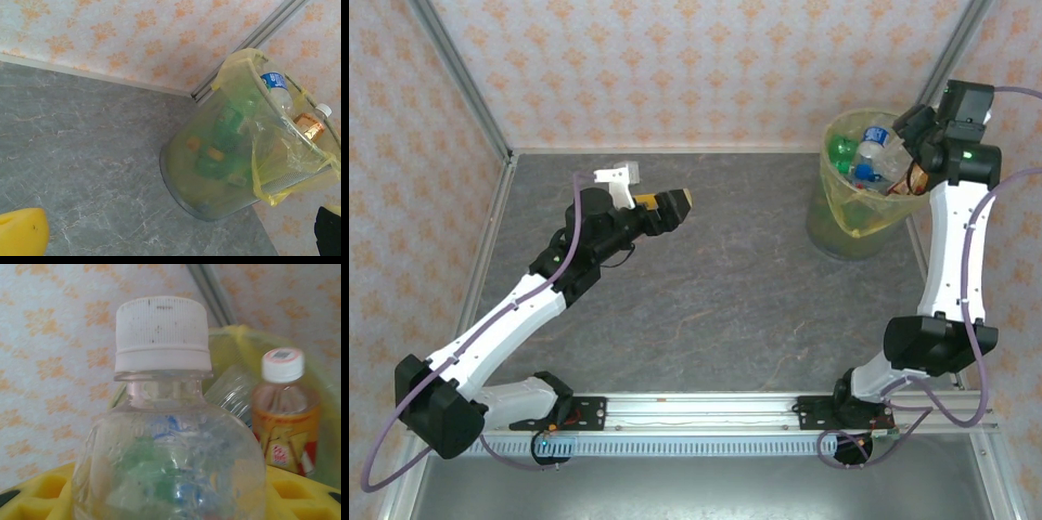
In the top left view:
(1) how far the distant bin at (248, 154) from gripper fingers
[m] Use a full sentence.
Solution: The distant bin at (248, 154) lies roughly 0.364 meters from the fingertips.
